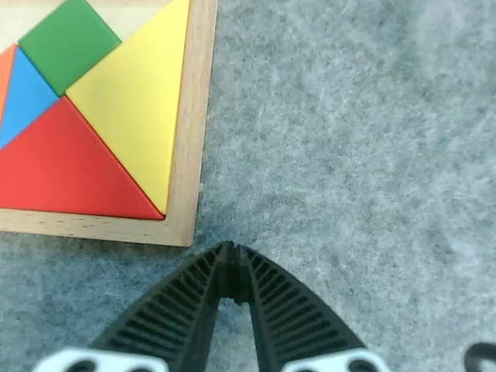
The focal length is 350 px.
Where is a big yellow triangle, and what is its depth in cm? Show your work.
Pixel: (126, 96)
Endpoints: (66, 94), (177, 107)
Size in pixels = sqrt((177 - 66)^2 + (107 - 94)^2) = 112 px
True size ≈ 4.7 cm
Distance = focal length * true size / size in pixels = 350 * 4.7 / 112 = 14.7 cm
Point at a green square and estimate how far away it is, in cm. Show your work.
Pixel: (70, 42)
Endpoints: (39, 69), (99, 16)
Size in pixels = sqrt((99 - 39)^2 + (69 - 16)^2) = 80 px
True size ≈ 3.4 cm
Distance = focal length * true size / size in pixels = 350 * 3.4 / 80 = 14.9 cm
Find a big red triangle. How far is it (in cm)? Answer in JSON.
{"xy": [57, 168], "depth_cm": 14.0}
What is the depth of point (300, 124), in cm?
14.3
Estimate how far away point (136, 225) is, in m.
0.14
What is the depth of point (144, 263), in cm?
14.1
